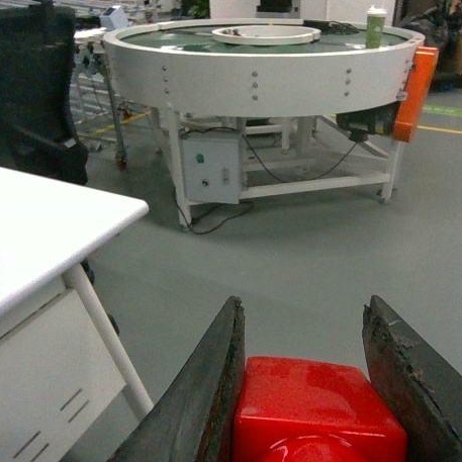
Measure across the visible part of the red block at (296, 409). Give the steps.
Physical span ~ 2.9 cm
Edge pixels: (237, 409), (389, 409)
Span in pixels = 389 - 237 = 152 px
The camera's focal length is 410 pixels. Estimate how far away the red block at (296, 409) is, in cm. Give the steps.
Distance from the camera = focal length * physical span / span in pixels = 410 * 2.9 / 152 = 7.8 cm
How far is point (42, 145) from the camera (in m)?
1.452
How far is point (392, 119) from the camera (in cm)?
195.3
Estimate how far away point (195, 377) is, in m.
0.071
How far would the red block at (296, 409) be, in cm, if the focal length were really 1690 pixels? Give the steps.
Distance from the camera = focal length * physical span / span in pixels = 1690 * 2.9 / 152 = 32.2 cm
